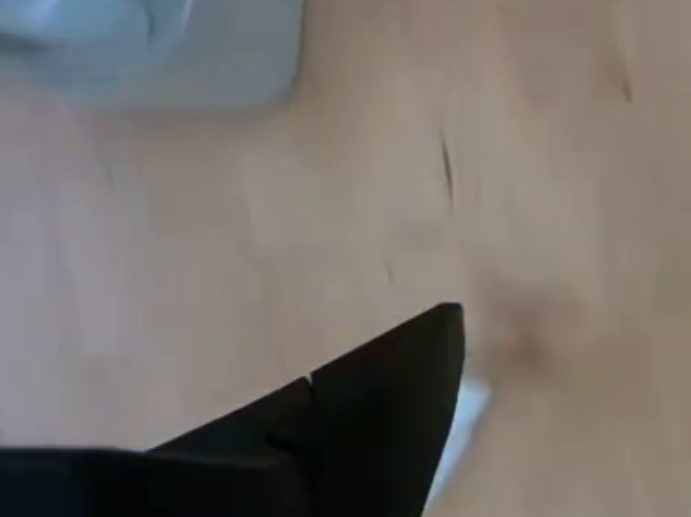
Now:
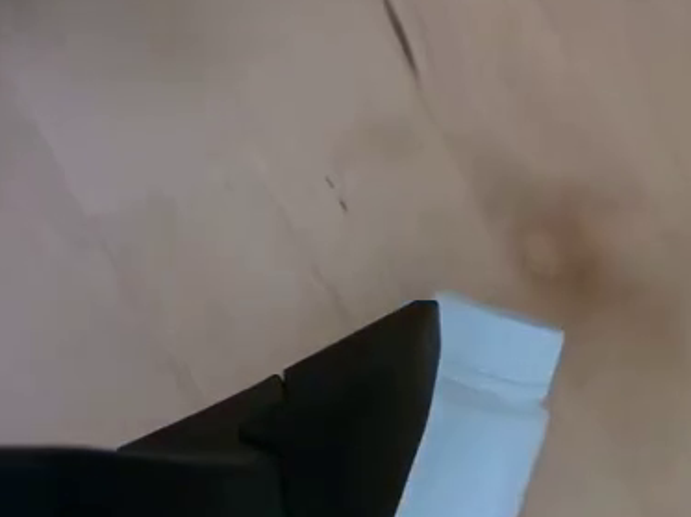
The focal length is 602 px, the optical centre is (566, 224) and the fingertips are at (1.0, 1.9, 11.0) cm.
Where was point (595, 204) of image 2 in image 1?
[553, 306]
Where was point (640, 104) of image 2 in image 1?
[598, 243]
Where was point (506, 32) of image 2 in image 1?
[516, 178]
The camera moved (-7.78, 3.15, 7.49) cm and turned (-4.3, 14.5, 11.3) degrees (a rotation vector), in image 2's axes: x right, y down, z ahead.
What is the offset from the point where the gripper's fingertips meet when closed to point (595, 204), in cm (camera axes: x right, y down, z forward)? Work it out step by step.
Same point in image 1: (553, 306)
Lens distortion: small
With the camera's turn undone = (553, 306) rotated by (4.3, -14.5, -11.3) degrees = (411, 279)
Shift in x = 411 − 595 = -184 px
Pixels from centre = 411 − 566 = -155 px
Depth = (focal length × move right − pixels from centre × move ahead) / shift = (602 × (-7.78) − (-155) × 7.49) / (-184) = (-4683.56 − (-1160.95)) / (-184) = -3522.61 / (-184) = 19.1 cm
Right of the camera = (x − centre x) × depth / focal length = (595 − 566) × 19.1 / 602 = 0.9 cm
Down from the camera = (y − centre y) × depth / focal length = (204 − 224) × 19.1 / 602 = -0.6 cm
From the fingertips = (right, down, depth) − fingertips = (0.9, -0.6, 19.1) − (1.0, 1.9, 11.0) = (-0.1, -2.5, 8.1) cm
Would the fingertips close on that exact spot? no
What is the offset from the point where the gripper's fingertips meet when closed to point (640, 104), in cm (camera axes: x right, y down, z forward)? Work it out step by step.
Same point in image 1: (598, 243)
Lens distortion: small
With the camera's turn undone = (598, 243) rotated by (4.3, -14.5, -11.3) degrees = (444, 206)
Shift in x = 444 − 640 = -196 px
Pixels from centre = 444 − 566 = -122 px
Depth = (focal length × move right − pixels from centre × move ahead) / shift = (602 × (-7.78) − (-122) × 7.49) / (-196) = (-4683.56 − (-913.78)) / (-196) = -3769.78 / (-196) = 19.2 cm
Right of the camera = (x − centre x) × depth / focal length = (640 − 566) × 19.2 / 602 = 2.4 cm
Down from the camera = (y − centre y) × depth / focal length = (104 − 224) × 19.2 / 602 = -3.8 cm
From the fingertips = (right, down, depth) − fingertips = (2.4, -3.8, 19.2) − (1.0, 1.9, 11.0) = (1.4, -5.7, 8.2) cm
Would the fingertips close on that exact spot? no
